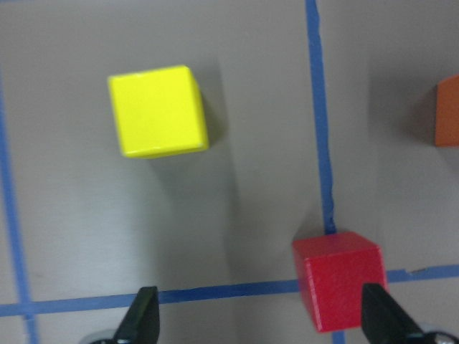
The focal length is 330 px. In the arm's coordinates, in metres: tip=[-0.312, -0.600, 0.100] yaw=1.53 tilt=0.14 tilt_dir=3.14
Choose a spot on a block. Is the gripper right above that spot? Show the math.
Block: at (335, 263)
Where the gripper would land: (249, 251)
Offset right in the picture ≈ 0.052 m
Offset up in the picture ≈ 0.001 m
Picture right, in the arm's axes = (cos(yaw), sin(yaw)) = (cos(1.53), sin(1.53)) = (0.041, 0.999)
Picture up, in the arm's axes = (-sin(yaw), cos(yaw)) = (-0.999, 0.041)
Move = offset right × picture right + offset up × picture up = 0.052 × (0.041, 0.999) + 0.001 × (-0.999, 0.041) = (0.001, 0.052) m
Goal = tip + move = (-0.312, -0.600) + (0.001, 0.052) = (-0.311, -0.548) m
Distance to move = √(0.001² + 0.052²) = 0.052 m
Lined up (within 0.02 m)? 0.052 ≥ 0.02, so no
